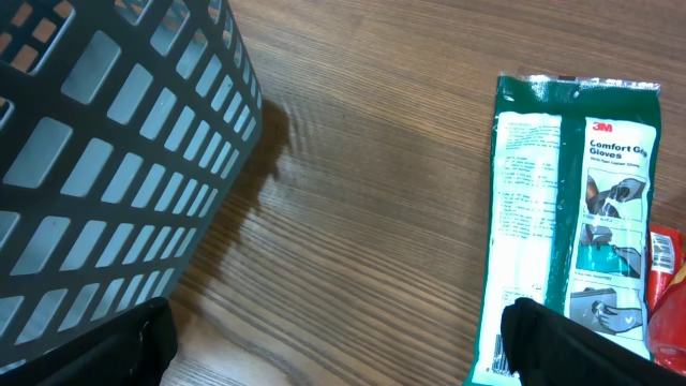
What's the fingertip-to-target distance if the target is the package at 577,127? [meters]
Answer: 0.31 m, roughly.
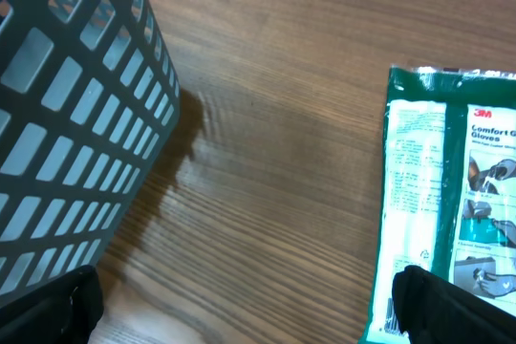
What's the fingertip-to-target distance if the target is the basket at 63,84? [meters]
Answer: 0.13 m, roughly.
